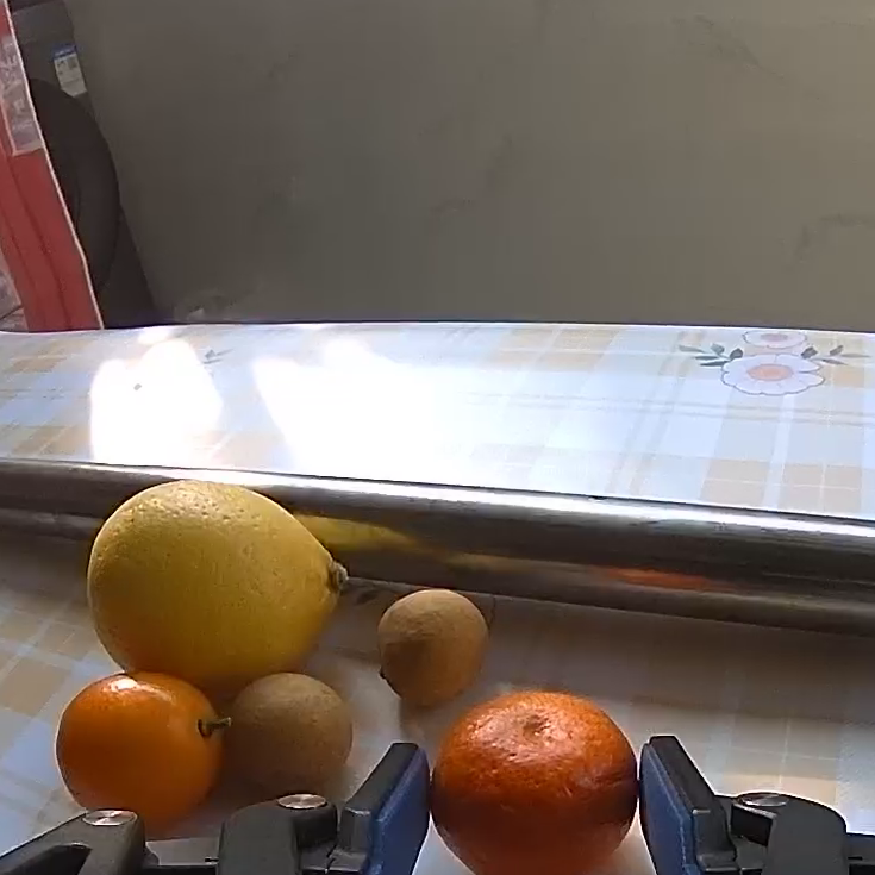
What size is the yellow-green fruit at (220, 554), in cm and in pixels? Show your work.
Actual size ~ 4.7 cm
Endpoints: (181, 678), (242, 488)
Apparent size = sqrt((242 - 181)**2 + (678 - 488)**2) = 200 px
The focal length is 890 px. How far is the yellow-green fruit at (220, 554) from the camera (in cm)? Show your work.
Distance from the camera = focal length * actual size / apparent size = 890 * 4.7 / 200 = 20.9 cm
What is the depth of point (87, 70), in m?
1.395
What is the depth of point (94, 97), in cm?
141.0
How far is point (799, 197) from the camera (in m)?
1.188
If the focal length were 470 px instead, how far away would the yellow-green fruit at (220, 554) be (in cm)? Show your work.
Distance from the camera = focal length * actual size / apparent size = 470 * 4.7 / 200 = 11.0 cm
